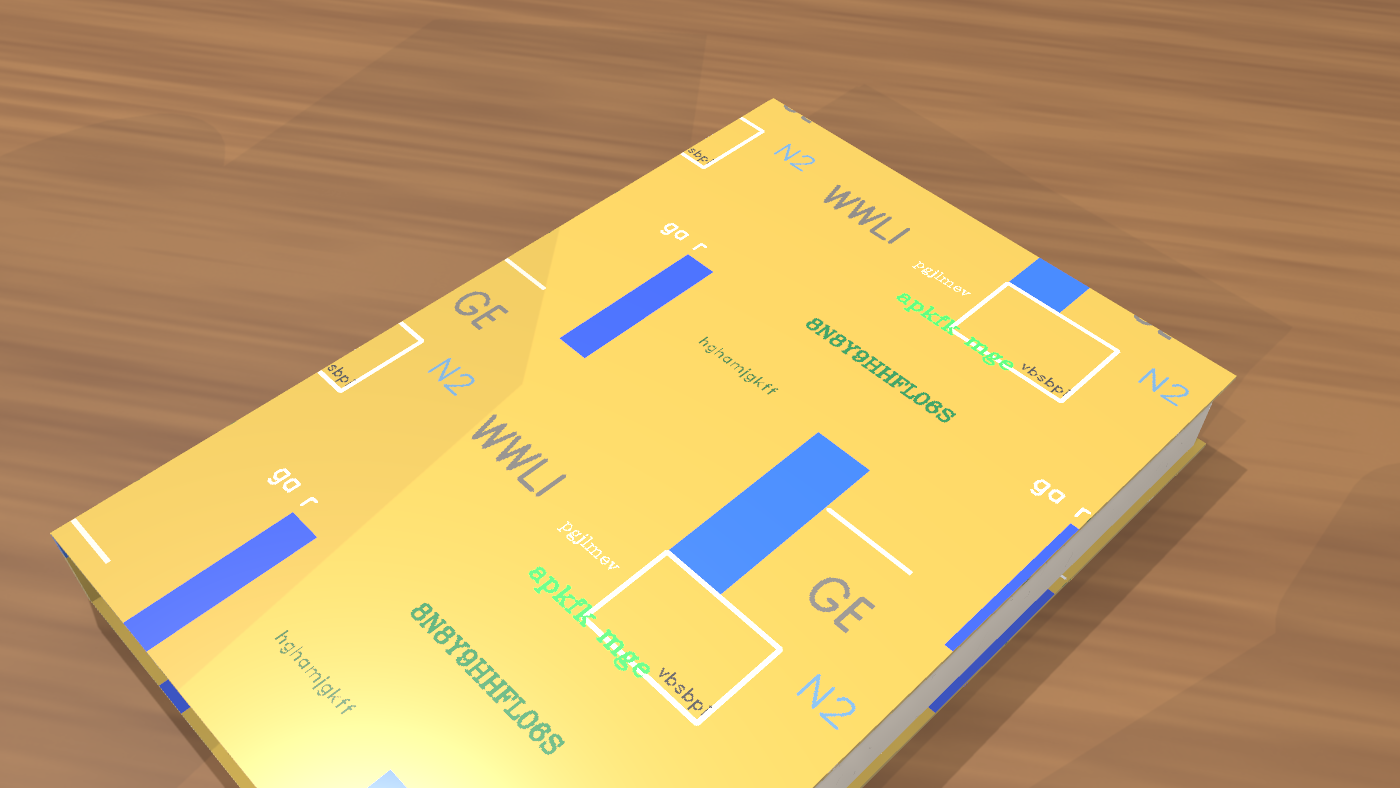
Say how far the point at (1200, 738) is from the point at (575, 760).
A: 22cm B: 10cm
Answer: B
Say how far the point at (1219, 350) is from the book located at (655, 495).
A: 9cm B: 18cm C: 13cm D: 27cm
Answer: C
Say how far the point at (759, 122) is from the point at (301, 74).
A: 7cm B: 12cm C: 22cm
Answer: B
